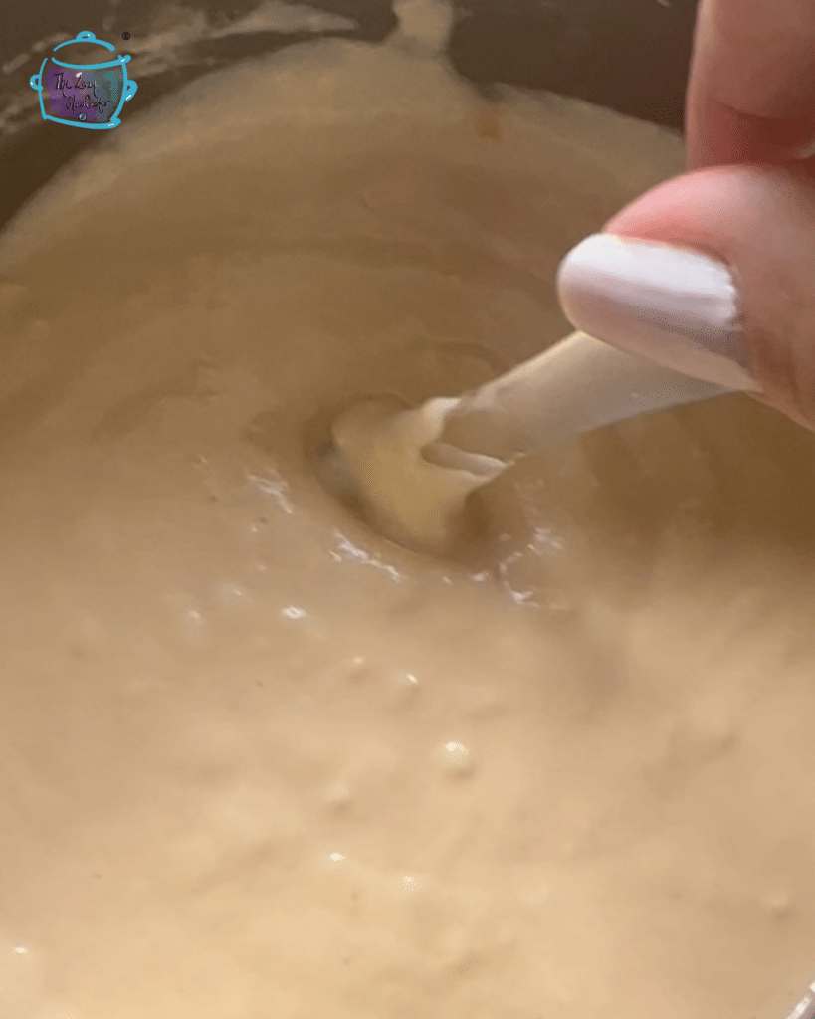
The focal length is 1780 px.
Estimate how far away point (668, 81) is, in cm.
24.1
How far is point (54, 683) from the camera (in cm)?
22.2
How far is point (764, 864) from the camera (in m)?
0.220
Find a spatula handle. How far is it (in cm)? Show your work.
Pixel: (566, 397)
Edge pixels: (446, 424), (729, 389)
Size in the image = sqrt((729 - 446)^2 + (424 - 389)^2) = 285 px
Physical size ≈ 3.2 cm
Depth = focal length * physical size / size in the image = 1780 * 3.2 / 285 = 20.0 cm
